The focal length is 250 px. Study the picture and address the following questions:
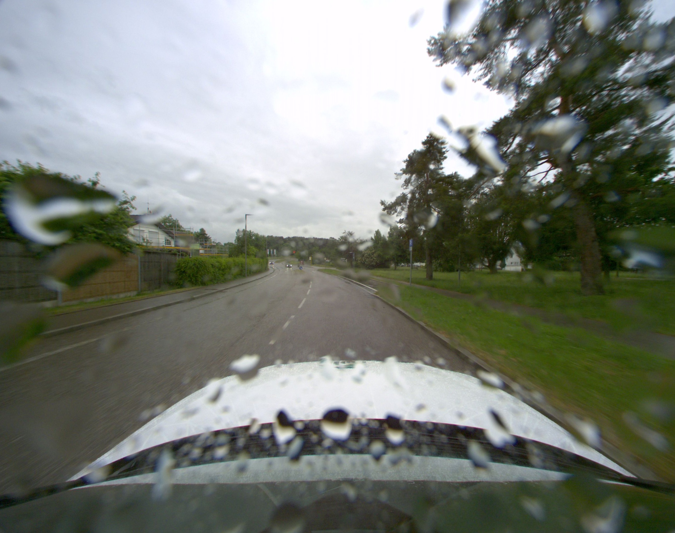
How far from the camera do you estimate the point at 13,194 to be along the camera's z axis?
778 cm

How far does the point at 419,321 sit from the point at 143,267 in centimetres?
1626

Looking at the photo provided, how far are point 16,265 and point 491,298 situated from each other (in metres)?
17.8

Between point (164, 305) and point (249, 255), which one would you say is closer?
point (164, 305)

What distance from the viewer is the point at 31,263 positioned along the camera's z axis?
28.2 ft

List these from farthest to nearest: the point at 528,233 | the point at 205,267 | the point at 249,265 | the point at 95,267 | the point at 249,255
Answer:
the point at 249,255, the point at 249,265, the point at 205,267, the point at 528,233, the point at 95,267

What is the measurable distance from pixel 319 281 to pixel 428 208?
11.8 metres

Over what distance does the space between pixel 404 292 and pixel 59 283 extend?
559 inches

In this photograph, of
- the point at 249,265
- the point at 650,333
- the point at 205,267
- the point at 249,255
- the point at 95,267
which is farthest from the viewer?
the point at 249,255

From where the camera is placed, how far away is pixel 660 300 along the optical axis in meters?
7.87

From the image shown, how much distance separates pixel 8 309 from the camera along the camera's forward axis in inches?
291

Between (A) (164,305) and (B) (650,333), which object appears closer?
(B) (650,333)

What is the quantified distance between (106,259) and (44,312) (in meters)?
4.87

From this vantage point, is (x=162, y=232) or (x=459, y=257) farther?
(x=162, y=232)

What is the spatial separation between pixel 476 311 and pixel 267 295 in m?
10.4

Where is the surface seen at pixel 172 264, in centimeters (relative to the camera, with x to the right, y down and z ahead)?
(-1254, -1, 1870)

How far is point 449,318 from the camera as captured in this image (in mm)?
6602

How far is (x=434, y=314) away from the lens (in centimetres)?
730

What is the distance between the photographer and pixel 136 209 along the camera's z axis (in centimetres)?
1285

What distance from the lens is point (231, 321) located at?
7347 millimetres

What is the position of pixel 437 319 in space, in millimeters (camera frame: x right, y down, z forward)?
(2337, 1322, 6187)

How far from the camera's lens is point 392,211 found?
22722 millimetres

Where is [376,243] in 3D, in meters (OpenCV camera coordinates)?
(7.96, -4.87, 59.46)
